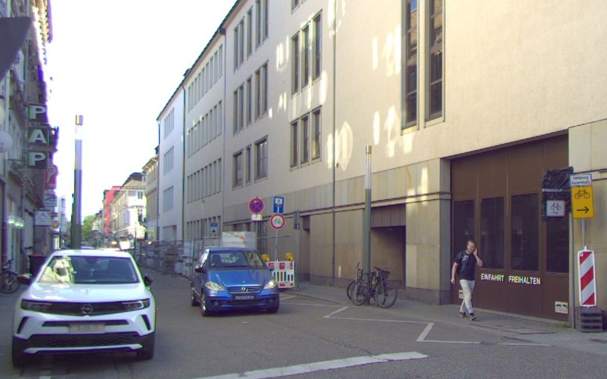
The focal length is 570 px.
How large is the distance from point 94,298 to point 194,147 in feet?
142

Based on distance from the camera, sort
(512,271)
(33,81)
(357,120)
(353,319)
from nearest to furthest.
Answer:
(353,319) < (512,271) < (357,120) < (33,81)

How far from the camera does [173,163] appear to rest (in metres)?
60.2

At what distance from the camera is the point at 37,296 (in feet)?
25.3

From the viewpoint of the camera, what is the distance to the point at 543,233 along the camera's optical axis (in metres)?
12.9

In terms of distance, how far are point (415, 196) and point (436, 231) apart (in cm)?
149

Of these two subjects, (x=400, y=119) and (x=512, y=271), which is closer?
(x=512, y=271)

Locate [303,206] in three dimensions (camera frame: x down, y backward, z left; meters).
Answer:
(0.75, -26.06, -0.07)

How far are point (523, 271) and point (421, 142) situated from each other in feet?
17.3

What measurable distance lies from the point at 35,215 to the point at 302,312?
28.4 metres

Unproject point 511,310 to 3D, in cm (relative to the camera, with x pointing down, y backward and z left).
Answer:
(283, -1329, -510)

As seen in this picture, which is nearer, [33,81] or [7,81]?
[7,81]

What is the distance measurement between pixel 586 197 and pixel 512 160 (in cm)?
316

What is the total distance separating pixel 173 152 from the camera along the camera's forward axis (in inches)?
2379

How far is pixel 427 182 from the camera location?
54.6ft

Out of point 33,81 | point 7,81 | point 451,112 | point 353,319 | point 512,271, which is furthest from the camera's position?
point 33,81

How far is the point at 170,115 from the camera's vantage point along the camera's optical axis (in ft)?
208

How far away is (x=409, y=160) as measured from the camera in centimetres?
1757

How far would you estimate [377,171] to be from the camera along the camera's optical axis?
64.2 feet

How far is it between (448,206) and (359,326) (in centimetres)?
691

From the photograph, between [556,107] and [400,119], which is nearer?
[556,107]

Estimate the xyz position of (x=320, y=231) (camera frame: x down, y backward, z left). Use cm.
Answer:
(173, -2414, -77)

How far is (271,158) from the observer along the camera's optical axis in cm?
3056
